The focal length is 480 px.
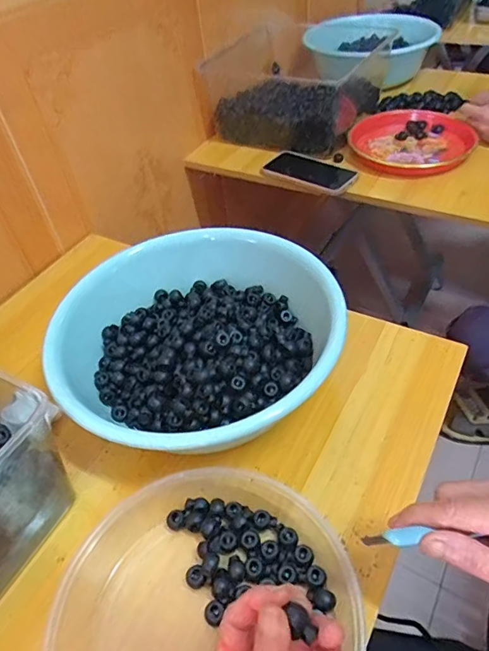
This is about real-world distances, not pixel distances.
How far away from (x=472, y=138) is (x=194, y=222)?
0.55 metres

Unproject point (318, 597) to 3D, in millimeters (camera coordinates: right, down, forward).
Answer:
(58, 211, 369)

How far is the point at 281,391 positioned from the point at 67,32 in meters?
0.55

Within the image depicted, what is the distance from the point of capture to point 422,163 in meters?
0.81

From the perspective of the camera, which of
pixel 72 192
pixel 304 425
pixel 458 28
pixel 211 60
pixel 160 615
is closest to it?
pixel 160 615

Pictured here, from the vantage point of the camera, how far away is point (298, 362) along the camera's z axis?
504 millimetres

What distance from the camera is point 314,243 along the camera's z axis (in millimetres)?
1296

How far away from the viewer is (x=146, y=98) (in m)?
0.80

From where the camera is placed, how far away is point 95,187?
2.485 feet

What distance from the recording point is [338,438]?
18.73 inches

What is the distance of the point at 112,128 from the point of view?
0.76m

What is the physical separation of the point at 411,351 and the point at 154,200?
56.0 cm

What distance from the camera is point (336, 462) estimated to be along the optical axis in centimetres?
45.7

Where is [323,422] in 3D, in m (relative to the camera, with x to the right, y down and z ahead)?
(0.082, 0.100, 0.489)

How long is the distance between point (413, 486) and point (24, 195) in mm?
617

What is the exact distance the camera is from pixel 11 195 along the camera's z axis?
0.65 meters

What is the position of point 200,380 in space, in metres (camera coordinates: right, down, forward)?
(-0.042, 0.053, 0.458)

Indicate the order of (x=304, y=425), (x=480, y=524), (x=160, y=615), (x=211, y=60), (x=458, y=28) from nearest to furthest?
(x=480, y=524)
(x=160, y=615)
(x=304, y=425)
(x=211, y=60)
(x=458, y=28)

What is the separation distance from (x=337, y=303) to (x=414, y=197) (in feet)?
1.42

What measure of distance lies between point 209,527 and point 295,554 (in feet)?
0.25

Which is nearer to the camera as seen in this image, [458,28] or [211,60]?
[211,60]

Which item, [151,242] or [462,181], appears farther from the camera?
[462,181]

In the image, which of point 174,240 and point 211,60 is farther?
point 211,60
